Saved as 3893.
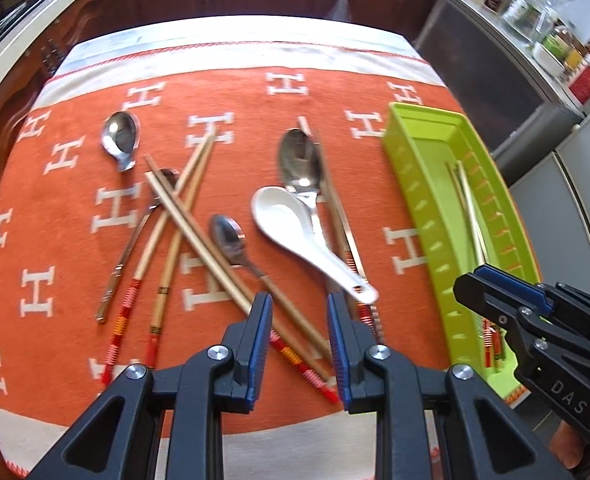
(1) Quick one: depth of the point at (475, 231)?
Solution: 23.9cm
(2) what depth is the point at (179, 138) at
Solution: 24.5cm
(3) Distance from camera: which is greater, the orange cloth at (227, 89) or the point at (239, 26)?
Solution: the point at (239, 26)
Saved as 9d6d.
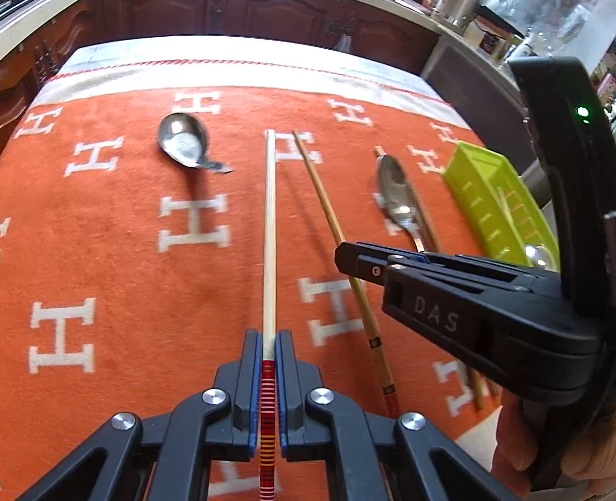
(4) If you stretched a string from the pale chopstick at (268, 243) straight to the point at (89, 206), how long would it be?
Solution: 13.8cm
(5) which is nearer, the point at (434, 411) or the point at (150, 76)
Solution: the point at (434, 411)
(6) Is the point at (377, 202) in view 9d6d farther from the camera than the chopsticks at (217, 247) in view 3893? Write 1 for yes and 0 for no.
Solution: 1
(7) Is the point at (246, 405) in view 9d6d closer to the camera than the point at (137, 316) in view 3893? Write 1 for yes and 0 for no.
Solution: 1
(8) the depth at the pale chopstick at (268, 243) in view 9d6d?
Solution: 14.4cm
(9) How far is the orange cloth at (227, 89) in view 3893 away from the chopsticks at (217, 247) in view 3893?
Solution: 19.3cm
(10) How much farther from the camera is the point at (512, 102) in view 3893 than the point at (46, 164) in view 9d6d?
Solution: 34.1cm
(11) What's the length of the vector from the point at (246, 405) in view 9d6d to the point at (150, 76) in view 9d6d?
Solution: 35.2cm
